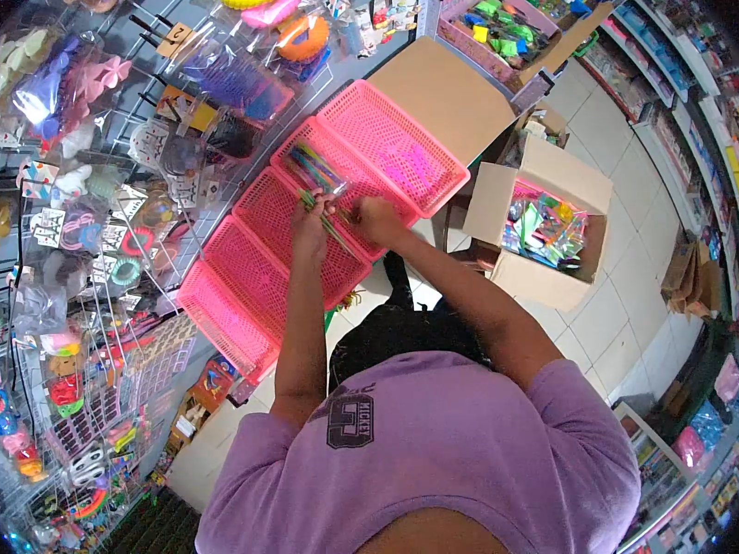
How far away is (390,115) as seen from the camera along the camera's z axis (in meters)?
0.533

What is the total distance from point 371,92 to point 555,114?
1106mm

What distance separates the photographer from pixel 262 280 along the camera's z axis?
0.604 meters

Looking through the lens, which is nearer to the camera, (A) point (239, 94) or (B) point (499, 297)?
(A) point (239, 94)

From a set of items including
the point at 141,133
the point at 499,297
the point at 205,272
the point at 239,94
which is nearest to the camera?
the point at 141,133

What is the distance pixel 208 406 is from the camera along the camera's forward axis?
51.79 inches

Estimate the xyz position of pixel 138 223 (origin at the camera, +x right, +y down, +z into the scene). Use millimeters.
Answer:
(-306, -73, 281)

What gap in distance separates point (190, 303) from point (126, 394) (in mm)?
450

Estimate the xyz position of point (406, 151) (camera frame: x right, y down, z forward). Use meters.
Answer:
(0.077, -0.260, 0.545)

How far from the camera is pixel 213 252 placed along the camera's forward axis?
0.587 metres

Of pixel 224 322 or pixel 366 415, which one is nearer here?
pixel 366 415

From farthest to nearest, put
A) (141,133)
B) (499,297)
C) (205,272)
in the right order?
(205,272) → (499,297) → (141,133)

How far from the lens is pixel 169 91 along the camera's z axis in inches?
8.10

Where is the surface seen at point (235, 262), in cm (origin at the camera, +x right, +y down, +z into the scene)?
(-30.2, -3.4, 59.3)

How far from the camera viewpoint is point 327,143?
21.73 inches

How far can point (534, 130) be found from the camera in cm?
99.5

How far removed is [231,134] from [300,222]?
0.584 feet

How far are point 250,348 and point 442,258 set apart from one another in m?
0.503

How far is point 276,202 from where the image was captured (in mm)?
548

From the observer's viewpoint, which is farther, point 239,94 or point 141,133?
point 239,94

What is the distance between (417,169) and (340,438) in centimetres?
50.0

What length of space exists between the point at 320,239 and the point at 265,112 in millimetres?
213

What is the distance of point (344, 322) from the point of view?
128.4 cm
